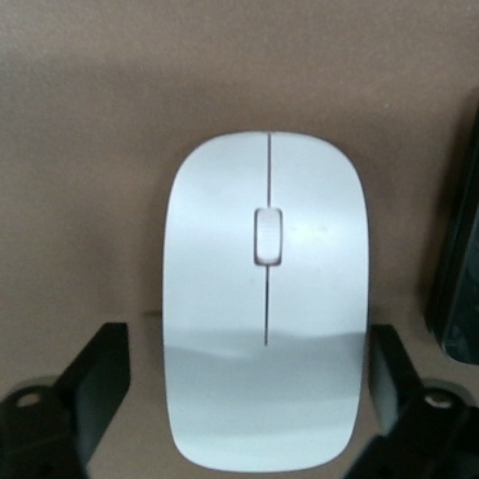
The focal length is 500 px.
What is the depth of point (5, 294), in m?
0.153
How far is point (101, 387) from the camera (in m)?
0.135
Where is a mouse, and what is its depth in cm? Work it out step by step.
Location: (266, 252)
Endpoints: (162, 302), (367, 302)
Size in pixels = 367 - 162 = 205 px
Real size ≈ 5.5 cm
Distance = focal length · real size / size in pixels = 500 · 5.5 / 205 = 13.4 cm
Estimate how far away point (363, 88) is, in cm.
14.5
